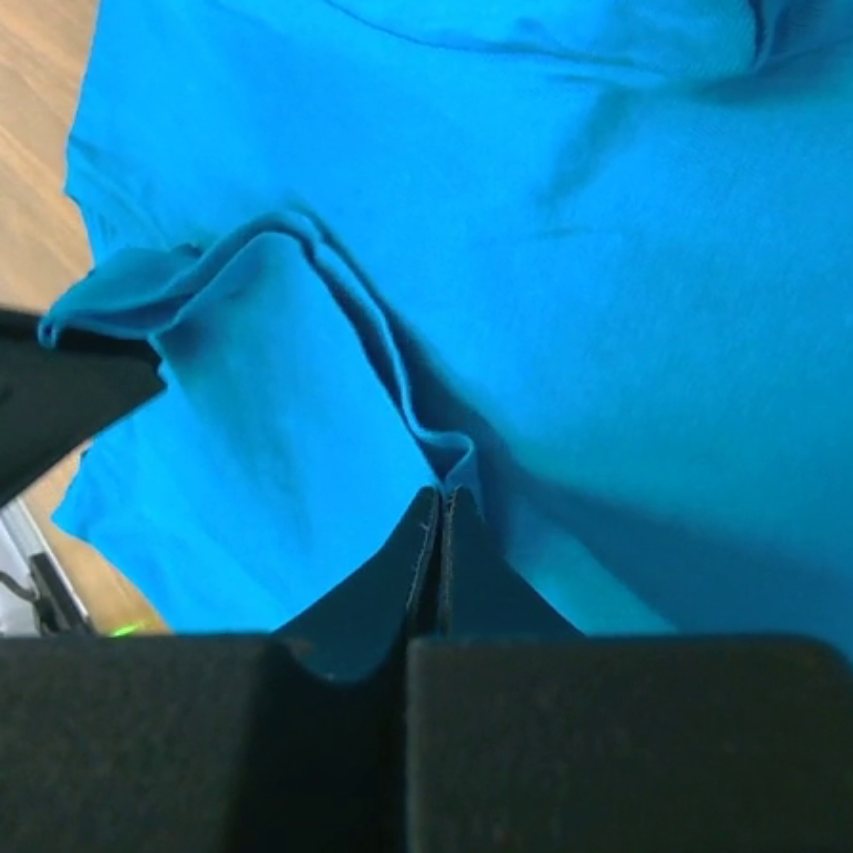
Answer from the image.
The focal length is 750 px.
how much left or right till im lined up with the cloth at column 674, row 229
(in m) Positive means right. 0.037
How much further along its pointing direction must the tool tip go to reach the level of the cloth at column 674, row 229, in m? 0.013
